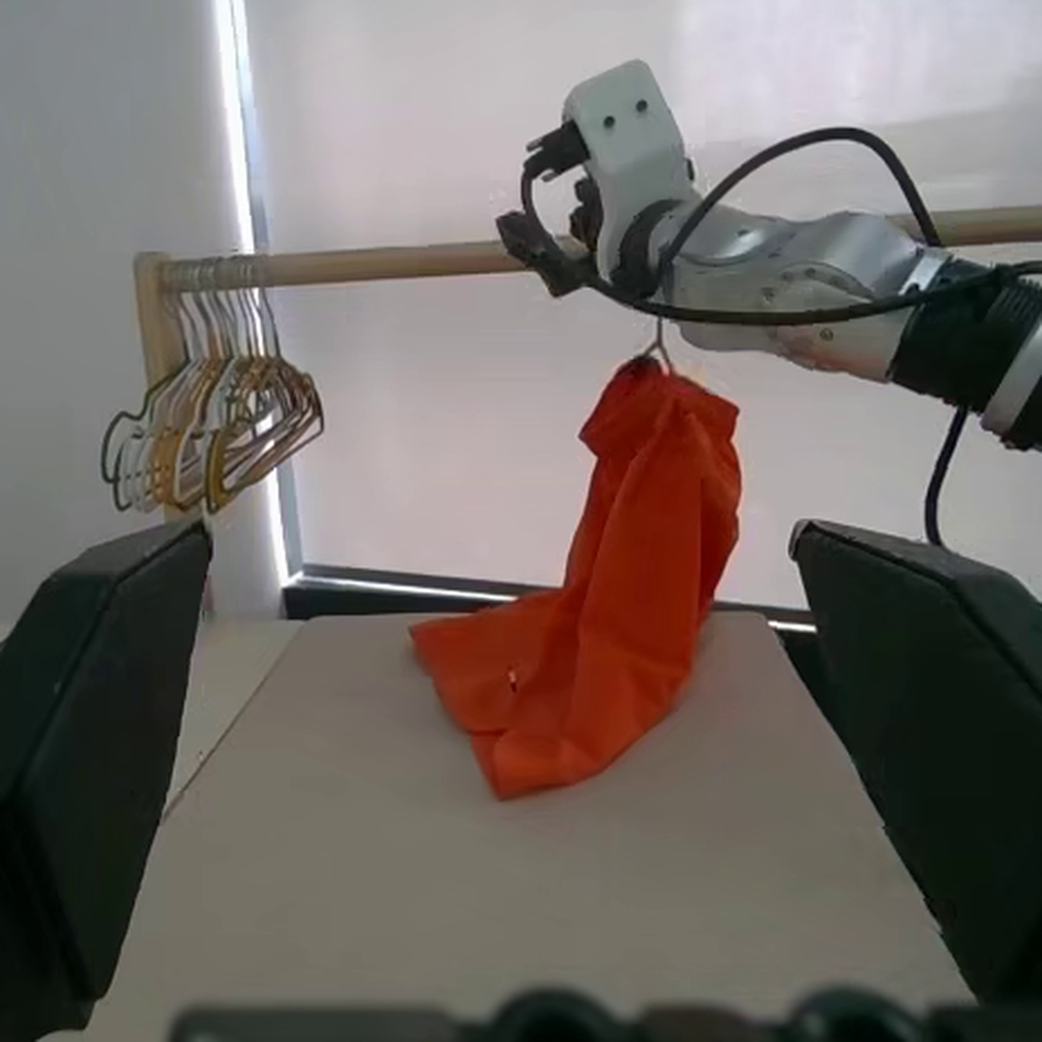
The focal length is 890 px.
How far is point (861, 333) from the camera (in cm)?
37.0
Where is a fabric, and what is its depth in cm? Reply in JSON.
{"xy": [555, 681], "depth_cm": 60.1}
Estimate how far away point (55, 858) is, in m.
0.064
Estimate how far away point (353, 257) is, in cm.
77.4
